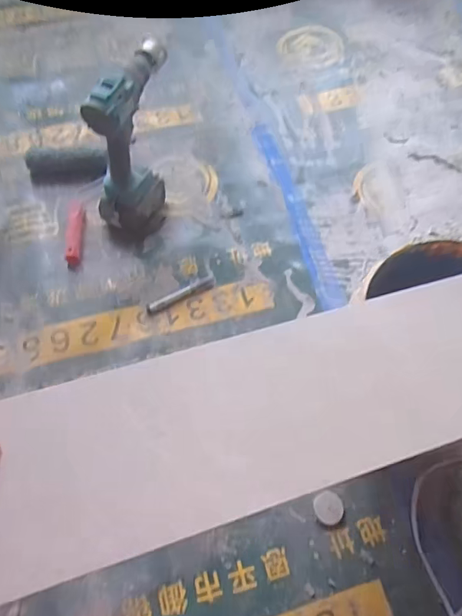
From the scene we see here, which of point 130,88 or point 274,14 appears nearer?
point 130,88

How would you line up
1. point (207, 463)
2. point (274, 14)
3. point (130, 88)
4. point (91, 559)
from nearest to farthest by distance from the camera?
point (91, 559)
point (207, 463)
point (130, 88)
point (274, 14)

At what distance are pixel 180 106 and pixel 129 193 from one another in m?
0.359

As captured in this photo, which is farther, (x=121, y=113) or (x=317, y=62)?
(x=317, y=62)

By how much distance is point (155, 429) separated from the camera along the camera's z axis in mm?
408

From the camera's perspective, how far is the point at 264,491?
39.9 centimetres

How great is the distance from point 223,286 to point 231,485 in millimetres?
450

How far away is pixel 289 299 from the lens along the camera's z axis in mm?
792

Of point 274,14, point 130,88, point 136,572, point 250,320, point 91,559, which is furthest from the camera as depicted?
point 274,14

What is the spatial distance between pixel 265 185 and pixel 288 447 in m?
0.616

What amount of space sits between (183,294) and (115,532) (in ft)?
1.566

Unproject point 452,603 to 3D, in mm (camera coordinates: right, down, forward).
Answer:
(284, 380, 577)

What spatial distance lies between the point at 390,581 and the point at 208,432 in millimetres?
377

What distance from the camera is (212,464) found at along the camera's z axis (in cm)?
40.5

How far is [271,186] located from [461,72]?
0.595 metres

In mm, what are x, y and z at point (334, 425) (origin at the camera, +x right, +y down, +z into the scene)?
(105, 119, 457)

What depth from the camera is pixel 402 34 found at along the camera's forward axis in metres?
1.140

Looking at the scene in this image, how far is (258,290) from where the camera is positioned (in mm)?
799

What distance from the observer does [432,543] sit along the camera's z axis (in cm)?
61.3

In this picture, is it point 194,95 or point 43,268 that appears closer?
point 43,268

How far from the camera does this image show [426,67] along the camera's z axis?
1.084m

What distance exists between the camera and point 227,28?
114.8 centimetres

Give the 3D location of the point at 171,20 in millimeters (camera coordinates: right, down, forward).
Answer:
(-151, -733, 1145)
